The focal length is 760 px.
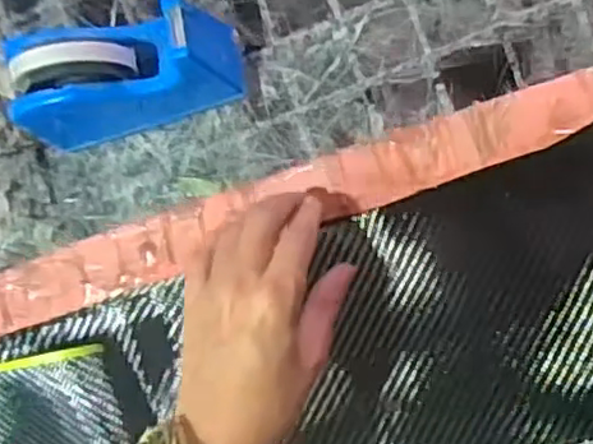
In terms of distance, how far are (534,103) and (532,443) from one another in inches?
8.09

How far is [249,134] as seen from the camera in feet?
1.967

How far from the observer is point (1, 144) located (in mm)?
660

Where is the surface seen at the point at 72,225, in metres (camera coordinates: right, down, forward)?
(-0.177, 0.004, 0.637)

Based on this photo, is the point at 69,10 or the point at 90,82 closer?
the point at 90,82

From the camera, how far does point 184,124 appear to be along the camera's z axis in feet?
2.015

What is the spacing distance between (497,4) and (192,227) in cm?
26.5

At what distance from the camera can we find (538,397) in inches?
17.59

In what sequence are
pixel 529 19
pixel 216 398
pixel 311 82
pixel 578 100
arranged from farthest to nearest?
pixel 311 82, pixel 529 19, pixel 578 100, pixel 216 398

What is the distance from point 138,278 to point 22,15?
0.962ft

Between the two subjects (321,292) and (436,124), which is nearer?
(321,292)

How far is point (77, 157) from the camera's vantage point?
643mm

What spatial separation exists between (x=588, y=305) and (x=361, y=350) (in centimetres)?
14.2

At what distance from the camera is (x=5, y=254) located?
25.68 inches

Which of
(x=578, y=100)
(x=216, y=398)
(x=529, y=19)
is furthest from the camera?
(x=529, y=19)

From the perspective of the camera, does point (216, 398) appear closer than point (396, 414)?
Yes

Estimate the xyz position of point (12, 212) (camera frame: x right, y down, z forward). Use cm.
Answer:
(-22.9, -0.6, 65.2)

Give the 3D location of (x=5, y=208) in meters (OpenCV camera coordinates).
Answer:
(-0.234, -0.010, 0.655)

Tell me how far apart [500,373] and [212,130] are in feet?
0.967

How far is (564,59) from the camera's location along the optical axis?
52.4cm

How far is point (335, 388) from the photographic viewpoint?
481 millimetres

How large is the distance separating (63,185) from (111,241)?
0.170 meters

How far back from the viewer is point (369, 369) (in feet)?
1.570
